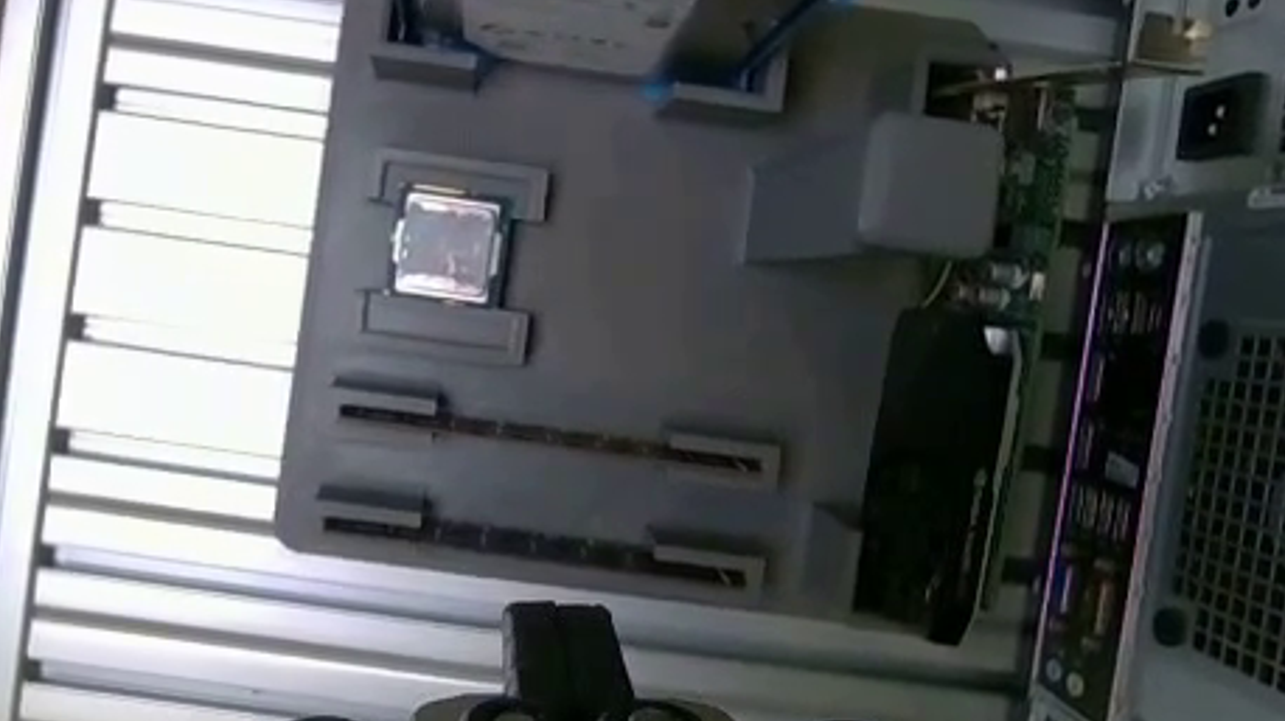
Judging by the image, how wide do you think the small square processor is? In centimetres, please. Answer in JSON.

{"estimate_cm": 3.5}

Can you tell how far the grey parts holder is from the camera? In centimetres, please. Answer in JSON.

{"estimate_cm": 36.9}

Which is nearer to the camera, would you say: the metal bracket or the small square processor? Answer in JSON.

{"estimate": "metal bracket"}

